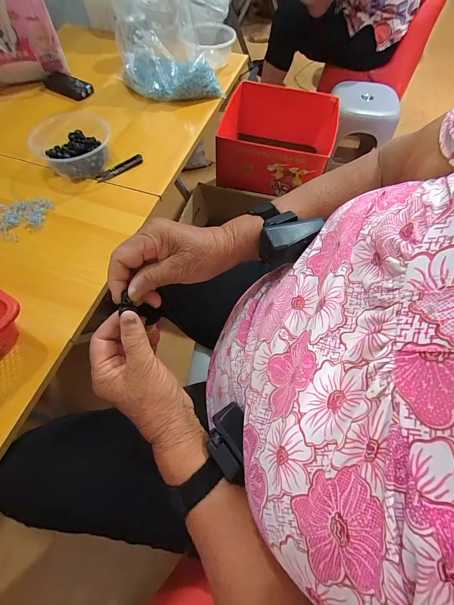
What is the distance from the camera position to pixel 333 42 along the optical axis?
1093mm

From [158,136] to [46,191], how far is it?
309mm

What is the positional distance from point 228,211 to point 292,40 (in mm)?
786

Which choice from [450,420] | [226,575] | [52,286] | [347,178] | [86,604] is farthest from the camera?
[86,604]

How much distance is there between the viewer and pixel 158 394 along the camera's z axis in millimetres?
240

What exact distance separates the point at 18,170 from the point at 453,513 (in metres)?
0.726

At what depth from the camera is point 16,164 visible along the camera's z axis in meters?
0.530

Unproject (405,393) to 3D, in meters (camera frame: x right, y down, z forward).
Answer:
(0.083, 0.042, 0.127)

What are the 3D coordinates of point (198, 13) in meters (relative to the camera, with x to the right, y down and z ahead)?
(-0.076, -0.769, 0.725)

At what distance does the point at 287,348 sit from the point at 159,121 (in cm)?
67.8

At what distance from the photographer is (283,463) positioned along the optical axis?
0.159m

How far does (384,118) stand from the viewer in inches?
41.09

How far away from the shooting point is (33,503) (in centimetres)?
32.8

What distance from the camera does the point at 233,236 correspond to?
27.9cm

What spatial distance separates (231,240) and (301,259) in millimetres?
72

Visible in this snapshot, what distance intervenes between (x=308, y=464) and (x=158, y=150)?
2.455ft

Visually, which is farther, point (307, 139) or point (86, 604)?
point (307, 139)

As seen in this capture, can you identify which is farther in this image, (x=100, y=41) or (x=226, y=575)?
(x=100, y=41)

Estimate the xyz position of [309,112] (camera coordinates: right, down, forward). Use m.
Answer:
(0.301, -0.692, 0.993)

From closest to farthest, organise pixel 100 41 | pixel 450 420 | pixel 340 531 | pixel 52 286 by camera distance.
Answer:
pixel 450 420, pixel 340 531, pixel 52 286, pixel 100 41

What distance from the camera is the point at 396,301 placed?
15.1cm

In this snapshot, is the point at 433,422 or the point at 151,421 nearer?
the point at 433,422

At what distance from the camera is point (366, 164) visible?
11.52 inches
